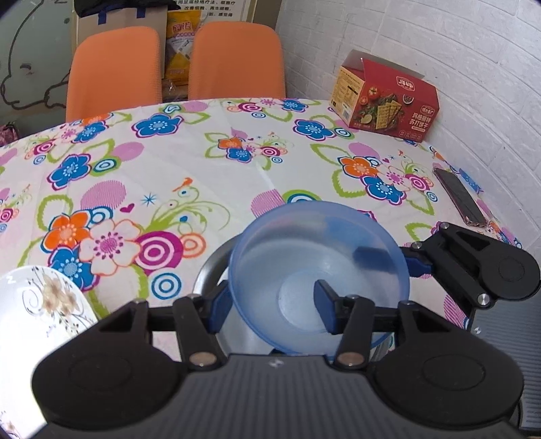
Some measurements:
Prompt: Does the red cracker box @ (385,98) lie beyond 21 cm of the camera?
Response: yes

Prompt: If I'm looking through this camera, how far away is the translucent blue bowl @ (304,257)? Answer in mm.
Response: approx. 146 mm

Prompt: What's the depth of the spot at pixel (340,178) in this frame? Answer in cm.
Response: approx. 36 cm

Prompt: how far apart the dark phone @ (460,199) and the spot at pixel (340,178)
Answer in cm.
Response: approx. 26 cm

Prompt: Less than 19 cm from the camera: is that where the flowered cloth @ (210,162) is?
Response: no

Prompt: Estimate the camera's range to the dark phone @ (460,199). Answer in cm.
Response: approx. 39 cm

